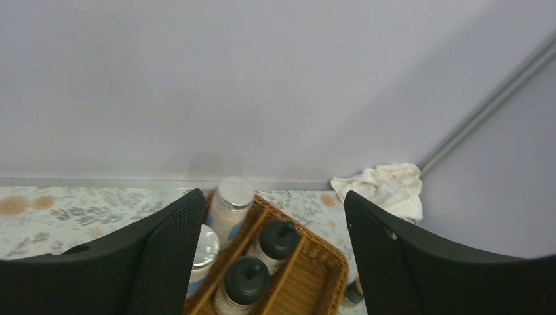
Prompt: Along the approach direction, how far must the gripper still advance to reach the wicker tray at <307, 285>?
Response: 79 millimetres

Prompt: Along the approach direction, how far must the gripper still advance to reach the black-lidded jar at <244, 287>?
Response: 30 millimetres

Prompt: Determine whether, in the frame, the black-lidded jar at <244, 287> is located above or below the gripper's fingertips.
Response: below

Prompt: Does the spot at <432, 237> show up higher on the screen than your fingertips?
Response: no

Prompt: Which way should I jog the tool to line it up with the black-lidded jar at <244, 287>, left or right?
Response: left

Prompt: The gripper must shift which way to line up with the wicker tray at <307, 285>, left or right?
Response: right

